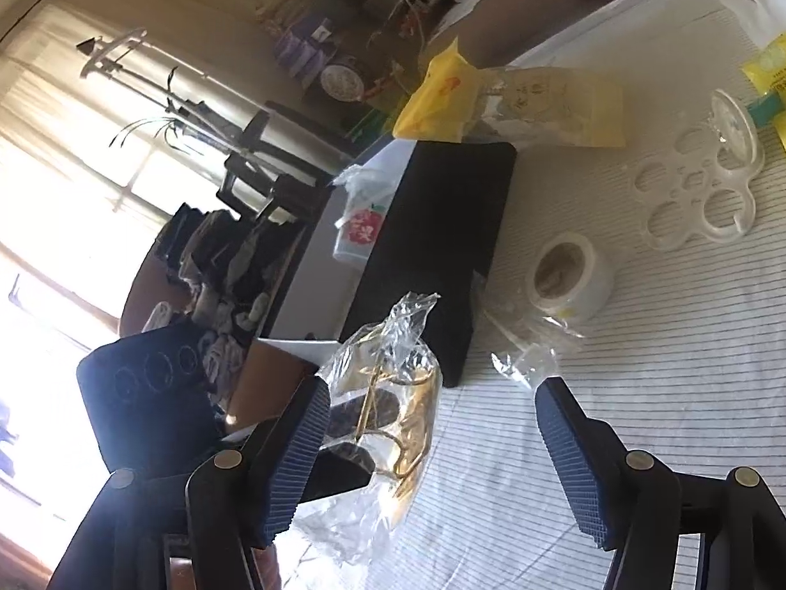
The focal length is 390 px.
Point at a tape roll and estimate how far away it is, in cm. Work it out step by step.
Position in the image: (569, 282)
Endpoints: (551, 316), (591, 243)
Apparent size = √((591 − 551)² + (316 − 243)²) = 83 px
Actual size ≈ 5.6 cm
Depth = focal length × actual size / apparent size = 390 × 5.6 / 83 = 26.3 cm
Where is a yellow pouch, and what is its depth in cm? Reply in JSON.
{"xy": [441, 109], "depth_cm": 34.1}
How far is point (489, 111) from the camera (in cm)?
33.8
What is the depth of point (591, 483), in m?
0.072
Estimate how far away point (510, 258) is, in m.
0.357
